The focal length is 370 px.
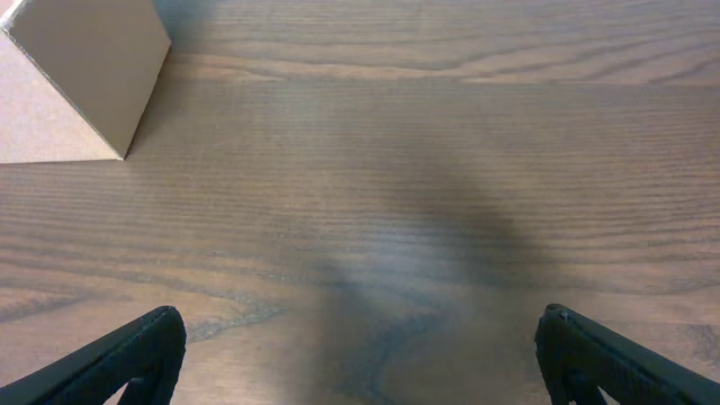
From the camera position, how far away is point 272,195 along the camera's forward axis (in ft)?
0.757

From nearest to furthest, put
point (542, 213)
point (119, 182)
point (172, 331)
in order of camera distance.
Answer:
point (172, 331) → point (542, 213) → point (119, 182)

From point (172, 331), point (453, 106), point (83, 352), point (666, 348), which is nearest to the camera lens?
point (83, 352)

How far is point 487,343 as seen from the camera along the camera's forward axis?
0.592 ft

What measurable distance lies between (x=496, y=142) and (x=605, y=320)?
0.124m

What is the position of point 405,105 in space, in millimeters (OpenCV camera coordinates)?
(36, -71, 270)

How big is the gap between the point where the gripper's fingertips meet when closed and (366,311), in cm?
9.8

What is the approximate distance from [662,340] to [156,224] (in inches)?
11.07

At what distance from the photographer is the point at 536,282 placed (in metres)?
0.196

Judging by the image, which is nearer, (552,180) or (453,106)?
(552,180)

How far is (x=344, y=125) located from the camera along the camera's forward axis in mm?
261

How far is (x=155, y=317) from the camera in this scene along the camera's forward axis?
8.5 centimetres

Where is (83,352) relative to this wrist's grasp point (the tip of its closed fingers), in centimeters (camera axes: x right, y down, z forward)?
(-5.1, -0.6, -2.6)

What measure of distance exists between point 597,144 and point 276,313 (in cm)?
23.4

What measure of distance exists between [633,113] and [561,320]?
0.249 meters

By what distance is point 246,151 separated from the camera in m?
0.251

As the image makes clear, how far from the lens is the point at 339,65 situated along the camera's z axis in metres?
0.296

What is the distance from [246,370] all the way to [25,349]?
116mm

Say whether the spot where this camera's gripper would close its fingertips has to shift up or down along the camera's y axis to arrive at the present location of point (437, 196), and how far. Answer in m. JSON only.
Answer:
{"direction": "up", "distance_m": 0.038}

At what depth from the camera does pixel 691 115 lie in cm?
25.7

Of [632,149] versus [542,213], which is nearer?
[542,213]

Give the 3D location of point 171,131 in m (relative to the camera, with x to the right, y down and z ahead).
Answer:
(-0.134, -0.050, 0.262)

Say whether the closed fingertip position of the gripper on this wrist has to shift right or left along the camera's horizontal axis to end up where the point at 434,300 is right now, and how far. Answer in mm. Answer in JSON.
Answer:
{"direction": "right", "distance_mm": 41}

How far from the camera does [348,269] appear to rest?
0.203 m

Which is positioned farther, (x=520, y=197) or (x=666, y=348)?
(x=520, y=197)

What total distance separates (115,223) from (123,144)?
0.195 ft

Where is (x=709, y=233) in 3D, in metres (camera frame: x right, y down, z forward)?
(0.203, 0.019, 0.208)
